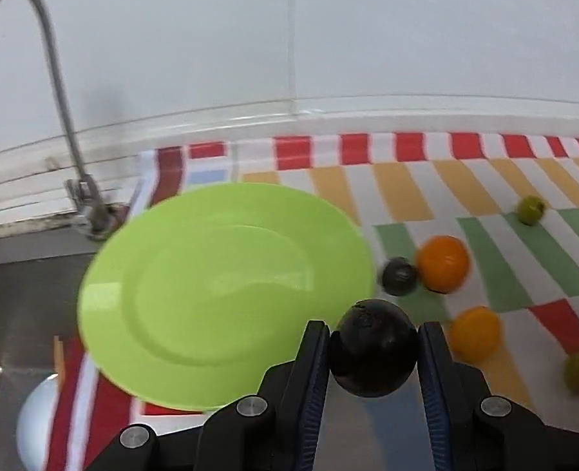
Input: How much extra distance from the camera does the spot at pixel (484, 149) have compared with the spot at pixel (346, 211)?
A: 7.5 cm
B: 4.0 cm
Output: A
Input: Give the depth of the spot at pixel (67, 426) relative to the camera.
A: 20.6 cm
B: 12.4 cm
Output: A
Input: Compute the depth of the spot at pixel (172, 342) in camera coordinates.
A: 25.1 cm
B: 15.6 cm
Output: A
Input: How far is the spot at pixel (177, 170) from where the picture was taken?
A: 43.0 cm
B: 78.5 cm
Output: A
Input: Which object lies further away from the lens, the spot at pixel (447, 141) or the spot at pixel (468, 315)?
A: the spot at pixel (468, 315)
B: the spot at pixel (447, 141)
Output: B
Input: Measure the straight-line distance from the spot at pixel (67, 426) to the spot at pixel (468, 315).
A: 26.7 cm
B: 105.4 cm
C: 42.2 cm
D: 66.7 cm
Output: A
